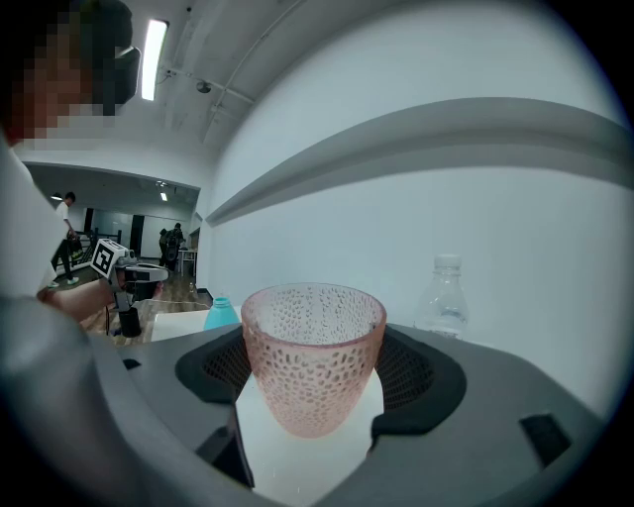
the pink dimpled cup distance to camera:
5.1 centimeters
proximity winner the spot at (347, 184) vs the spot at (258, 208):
the spot at (347, 184)
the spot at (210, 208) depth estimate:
213.7 centimeters
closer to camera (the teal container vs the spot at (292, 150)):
the teal container
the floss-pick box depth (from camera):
floss-pick box not found
